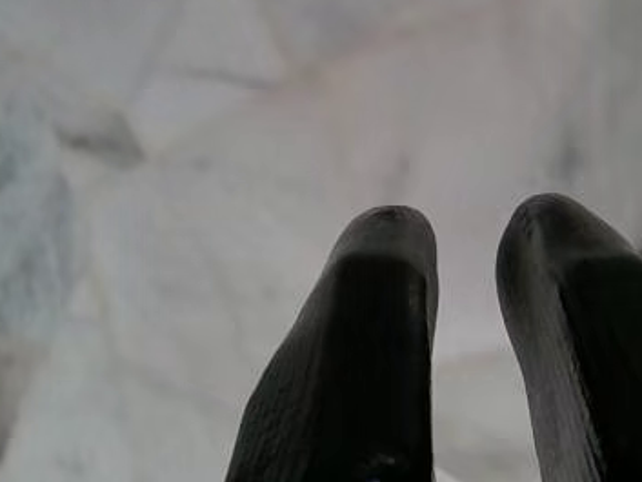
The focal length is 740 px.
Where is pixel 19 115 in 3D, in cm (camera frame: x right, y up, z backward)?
(-35.6, 15.2, -91.1)

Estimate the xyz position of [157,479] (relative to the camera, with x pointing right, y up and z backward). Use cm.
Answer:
(-17.6, -25.9, -85.6)

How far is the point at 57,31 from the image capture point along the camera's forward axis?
0.887 m

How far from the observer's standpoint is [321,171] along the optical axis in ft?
2.457

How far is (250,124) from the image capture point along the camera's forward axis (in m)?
0.790

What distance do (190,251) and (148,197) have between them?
3.21 inches

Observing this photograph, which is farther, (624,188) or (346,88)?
(346,88)

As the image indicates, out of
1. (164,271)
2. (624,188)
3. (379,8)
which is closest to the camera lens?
(624,188)

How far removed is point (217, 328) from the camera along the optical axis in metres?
0.815

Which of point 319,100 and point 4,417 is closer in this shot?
point 319,100

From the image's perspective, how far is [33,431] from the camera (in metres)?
0.921

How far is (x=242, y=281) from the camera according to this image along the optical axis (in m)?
0.797

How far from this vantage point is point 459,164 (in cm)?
68.3

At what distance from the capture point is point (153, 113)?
84.2 centimetres

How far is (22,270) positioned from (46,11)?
0.306m

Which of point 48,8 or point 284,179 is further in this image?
point 48,8

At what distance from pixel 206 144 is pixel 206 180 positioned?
4.0 centimetres

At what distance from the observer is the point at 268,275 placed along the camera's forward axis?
2.570 feet

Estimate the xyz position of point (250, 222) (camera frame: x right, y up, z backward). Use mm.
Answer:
(-73, 21, -790)

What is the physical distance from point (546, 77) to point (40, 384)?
0.669 meters

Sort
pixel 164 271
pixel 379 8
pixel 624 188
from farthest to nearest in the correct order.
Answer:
pixel 164 271, pixel 379 8, pixel 624 188

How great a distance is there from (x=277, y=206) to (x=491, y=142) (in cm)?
23.6

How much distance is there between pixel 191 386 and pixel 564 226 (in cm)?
78.0
